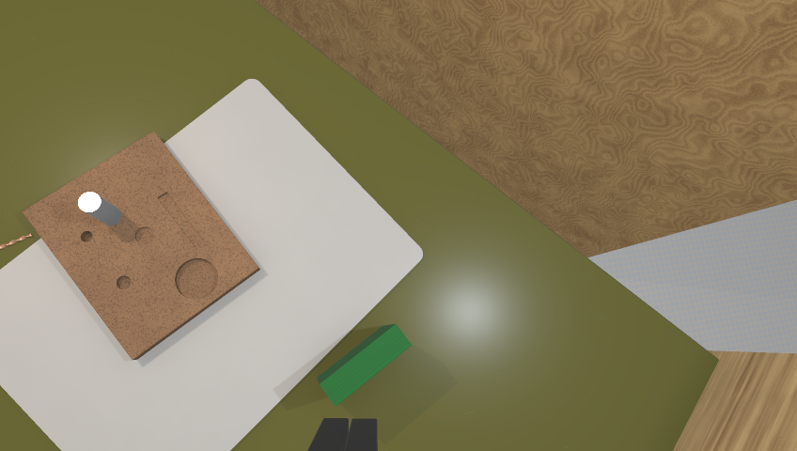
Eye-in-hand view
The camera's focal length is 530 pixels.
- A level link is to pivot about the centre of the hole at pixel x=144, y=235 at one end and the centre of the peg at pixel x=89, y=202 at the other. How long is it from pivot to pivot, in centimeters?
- approx. 3 centimeters
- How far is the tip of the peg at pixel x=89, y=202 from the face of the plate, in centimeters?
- approx. 5 centimeters
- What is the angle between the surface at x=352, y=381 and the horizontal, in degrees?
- approx. 0 deg
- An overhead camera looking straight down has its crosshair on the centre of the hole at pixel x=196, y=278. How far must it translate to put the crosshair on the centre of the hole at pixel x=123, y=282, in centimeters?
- approx. 6 centimeters
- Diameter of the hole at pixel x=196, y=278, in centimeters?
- approx. 4 centimeters
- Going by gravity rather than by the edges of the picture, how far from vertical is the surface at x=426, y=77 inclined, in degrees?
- approx. 0 deg
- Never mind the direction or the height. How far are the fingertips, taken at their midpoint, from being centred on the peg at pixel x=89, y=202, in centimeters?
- approx. 22 centimeters
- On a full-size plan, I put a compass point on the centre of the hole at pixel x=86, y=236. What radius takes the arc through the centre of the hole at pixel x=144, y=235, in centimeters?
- approx. 5 centimeters
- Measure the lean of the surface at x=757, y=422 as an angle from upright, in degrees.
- approx. 0 deg
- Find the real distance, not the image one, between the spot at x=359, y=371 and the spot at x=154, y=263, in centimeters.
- approx. 21 centimeters
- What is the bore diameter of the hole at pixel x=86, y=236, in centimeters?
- approx. 1 centimeter
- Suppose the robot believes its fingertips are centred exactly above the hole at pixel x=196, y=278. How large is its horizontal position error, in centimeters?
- approx. 13 centimeters
